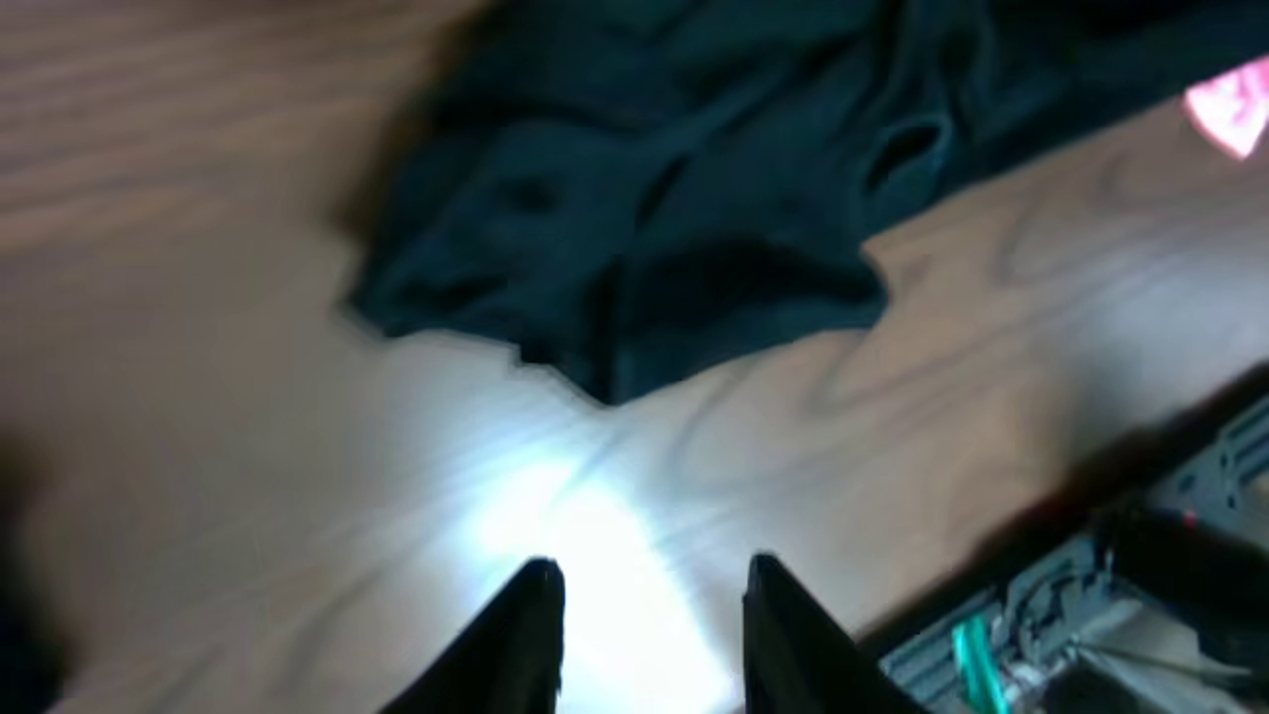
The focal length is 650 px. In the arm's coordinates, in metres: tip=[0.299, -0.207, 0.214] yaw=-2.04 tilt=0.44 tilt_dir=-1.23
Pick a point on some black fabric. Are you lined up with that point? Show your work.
Black fabric: pixel (667, 161)
Spot straight below the gripper: (490, 362)
Error right in the image ≈ 0.084 m
Error up in the image ≈ 0.095 m
Image right, in the arm's axes = (cos(yaw), sin(yaw)) = (cos(-2.04), sin(-2.04)) = (-0.452, -0.892)
Image up, in the arm's axes = (-sin(yaw), cos(yaw)) = (0.892, -0.452)
Move = error right × image right + error up × image up = 0.084 × (-0.452, -0.892) + 0.095 × (0.892, -0.452) = (0.047, -0.118) m
New position = tip + move = (0.299, -0.207) + (0.047, -0.118) = (0.346, -0.325) m
Length of the move = √(0.047² + (-0.118)²) = 0.127 m
Lined up (within 0.02 m)? 0.127 ≥ 0.02, so no
